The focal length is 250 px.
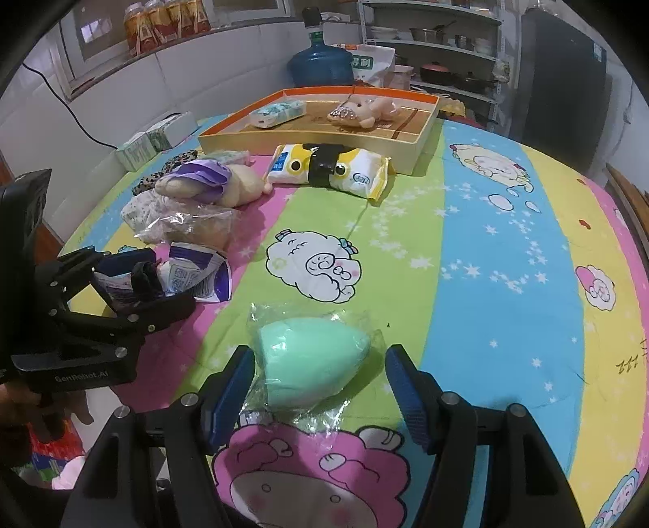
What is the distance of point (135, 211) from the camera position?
0.666ft

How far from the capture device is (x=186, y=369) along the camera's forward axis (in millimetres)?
132

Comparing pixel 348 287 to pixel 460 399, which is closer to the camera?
pixel 460 399

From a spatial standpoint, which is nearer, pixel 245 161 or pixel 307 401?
pixel 307 401

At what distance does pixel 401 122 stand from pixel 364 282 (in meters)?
0.25

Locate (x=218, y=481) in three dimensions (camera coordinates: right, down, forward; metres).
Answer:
(-0.055, 0.106, 0.093)

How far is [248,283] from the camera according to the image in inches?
6.34

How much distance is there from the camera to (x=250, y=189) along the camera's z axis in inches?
7.63

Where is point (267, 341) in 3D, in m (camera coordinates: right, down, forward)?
(-0.023, 0.025, 0.103)

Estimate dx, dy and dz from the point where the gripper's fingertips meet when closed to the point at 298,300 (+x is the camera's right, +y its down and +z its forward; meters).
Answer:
(-0.015, -0.027, 0.019)

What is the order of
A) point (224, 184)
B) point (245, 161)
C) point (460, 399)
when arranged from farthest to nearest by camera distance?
point (245, 161) > point (224, 184) > point (460, 399)

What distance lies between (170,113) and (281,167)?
1.832 feet

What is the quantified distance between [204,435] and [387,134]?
30.7 centimetres

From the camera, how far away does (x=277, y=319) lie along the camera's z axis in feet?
0.46

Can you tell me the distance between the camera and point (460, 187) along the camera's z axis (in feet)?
0.61

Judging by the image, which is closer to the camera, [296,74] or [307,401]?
[307,401]

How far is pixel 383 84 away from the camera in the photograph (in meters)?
0.95

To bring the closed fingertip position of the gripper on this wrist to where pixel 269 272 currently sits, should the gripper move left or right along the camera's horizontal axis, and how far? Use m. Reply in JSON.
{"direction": "left", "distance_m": 0.036}

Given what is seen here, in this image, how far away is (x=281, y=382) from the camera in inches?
3.75

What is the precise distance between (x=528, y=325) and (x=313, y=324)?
13.1 centimetres

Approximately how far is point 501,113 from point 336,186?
6.694 feet

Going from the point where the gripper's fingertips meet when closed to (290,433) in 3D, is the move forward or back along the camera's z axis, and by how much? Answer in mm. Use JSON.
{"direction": "back", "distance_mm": 22}

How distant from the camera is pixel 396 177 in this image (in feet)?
0.66

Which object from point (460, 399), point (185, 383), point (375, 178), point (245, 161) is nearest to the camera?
point (460, 399)

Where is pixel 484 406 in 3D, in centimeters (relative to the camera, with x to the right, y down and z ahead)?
(8.4, 6.3, 9.6)

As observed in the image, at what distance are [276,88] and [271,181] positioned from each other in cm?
86.4

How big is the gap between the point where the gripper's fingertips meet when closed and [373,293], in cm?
4.5
